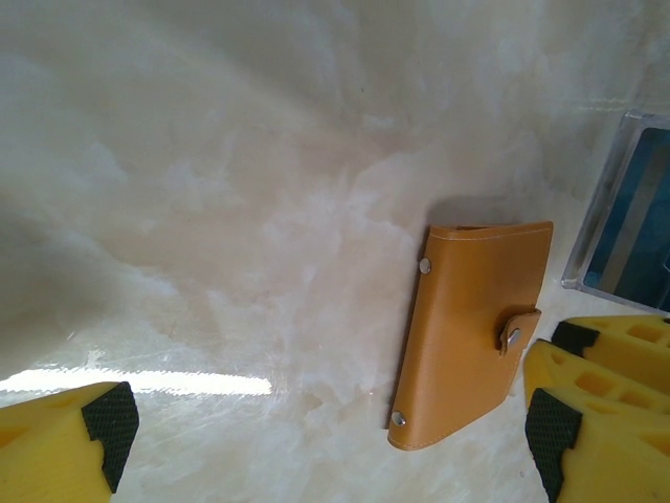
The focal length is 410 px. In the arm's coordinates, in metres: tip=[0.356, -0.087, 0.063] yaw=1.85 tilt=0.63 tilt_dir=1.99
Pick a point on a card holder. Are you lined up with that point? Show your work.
Card holder: pixel (475, 316)
Spot straight below the gripper: (241, 316)
Gap right in the image ≈ 0.097 m
Gap up in the image ≈ -0.022 m
Image right, in the arm's axes = (cos(yaw), sin(yaw)) = (cos(1.85), sin(1.85)) = (-0.276, 0.961)
Image up, in the arm's axes = (-sin(yaw), cos(yaw)) = (-0.961, -0.276)
Move = gap right × image right + gap up × image up = 0.097 × (-0.276, 0.961) + (-0.022) × (-0.961, -0.276) = (-0.006, 0.099) m
New position = tip + move = (0.356, -0.087) + (-0.006, 0.099) = (0.350, 0.012) m
Length of the move = √((-0.006)² + 0.099²) = 0.099 m
Lined up (within 0.02 m)? 0.099 ≥ 0.02, so no
